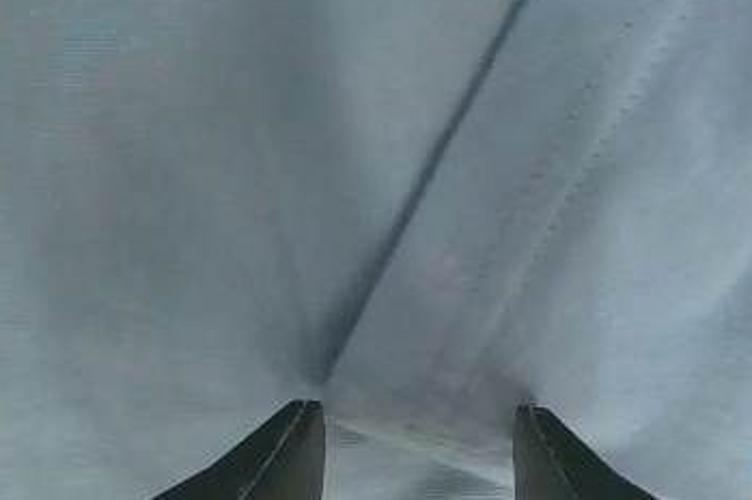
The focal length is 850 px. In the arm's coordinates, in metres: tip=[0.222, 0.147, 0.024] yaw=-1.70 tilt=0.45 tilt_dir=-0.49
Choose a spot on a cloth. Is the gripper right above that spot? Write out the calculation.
Cloth: at (156, 126)
Where the gripper would land: (405, 399)
Gap right in the picture ~ -0.039 m
Gap up in the picture ~ 0.052 m
Picture right, in the arm's axes = (cos(yaw), sin(yaw)) = (cos(-1.70), sin(-1.70)) = (-0.129, -0.992)
Picture up, in the arm's axes = (-sin(yaw), cos(yaw)) = (0.992, -0.129)
Move = gap right * picture right + gap up * picture up = -0.039 * (-0.129, -0.992) + 0.052 * (0.992, -0.129) = (0.057, 0.032) m
Target = tip + move = (0.222, 0.147) + (0.057, 0.032) = (0.279, 0.179) m
Length of the move = sqrt(0.057**2 + 0.032**2) = 0.065 m
Lined up (within 0.02 m)? 0.065 >= 0.02, so no
